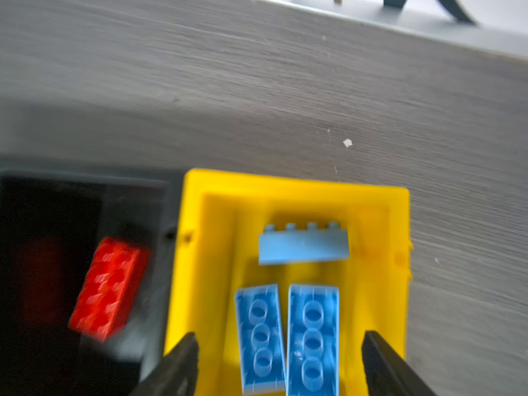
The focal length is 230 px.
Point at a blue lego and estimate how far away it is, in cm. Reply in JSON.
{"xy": [312, 244], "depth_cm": 16.3}
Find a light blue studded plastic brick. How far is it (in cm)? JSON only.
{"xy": [312, 392], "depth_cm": 13.9}
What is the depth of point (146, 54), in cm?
23.0
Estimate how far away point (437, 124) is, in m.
0.21
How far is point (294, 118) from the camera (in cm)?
21.5
